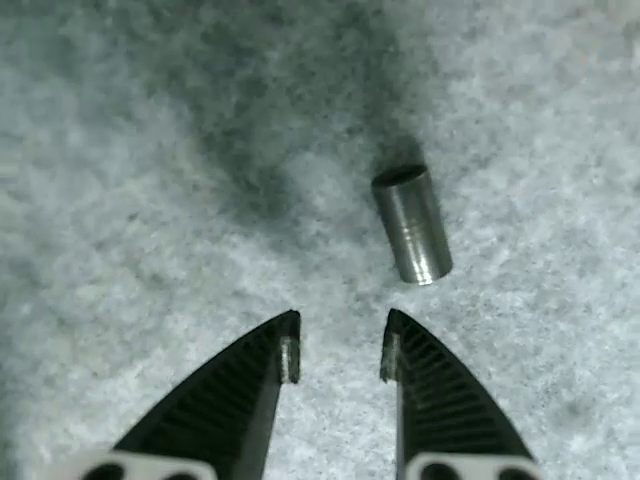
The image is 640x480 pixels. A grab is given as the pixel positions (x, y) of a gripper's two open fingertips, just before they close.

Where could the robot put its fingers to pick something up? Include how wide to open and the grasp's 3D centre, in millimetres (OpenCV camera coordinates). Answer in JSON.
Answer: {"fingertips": [[352, 247], [466, 199]], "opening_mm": 40, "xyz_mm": [25, -6, 144]}

